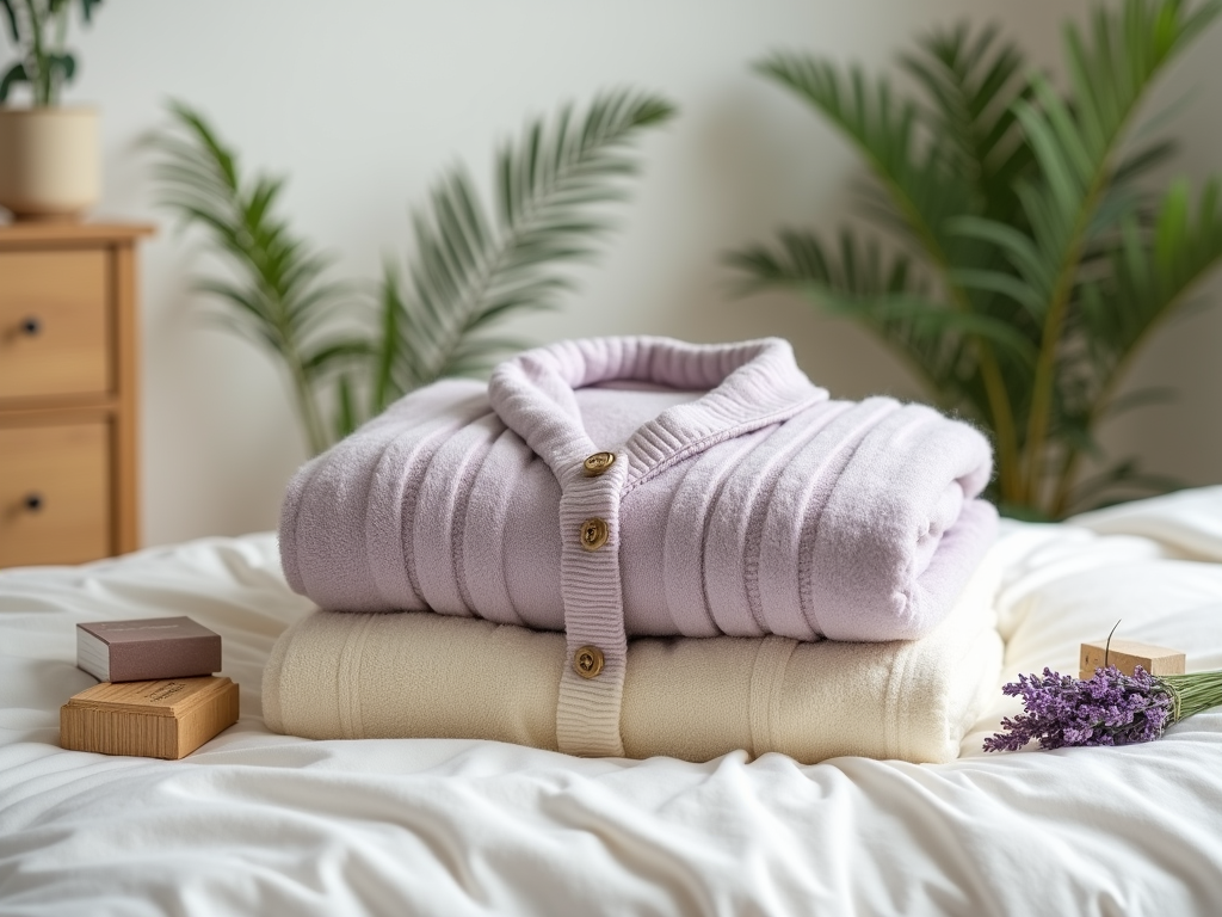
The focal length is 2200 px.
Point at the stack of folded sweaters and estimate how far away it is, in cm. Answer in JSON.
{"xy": [642, 564], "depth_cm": 105.3}
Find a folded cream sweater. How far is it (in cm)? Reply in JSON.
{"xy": [660, 688], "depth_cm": 106.3}
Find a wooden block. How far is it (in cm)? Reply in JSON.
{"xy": [149, 717], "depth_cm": 107.5}
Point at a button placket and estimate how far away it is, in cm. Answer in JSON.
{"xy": [593, 607], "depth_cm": 105.6}
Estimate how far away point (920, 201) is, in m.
2.32
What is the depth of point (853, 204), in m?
2.64
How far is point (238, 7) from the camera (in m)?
2.23
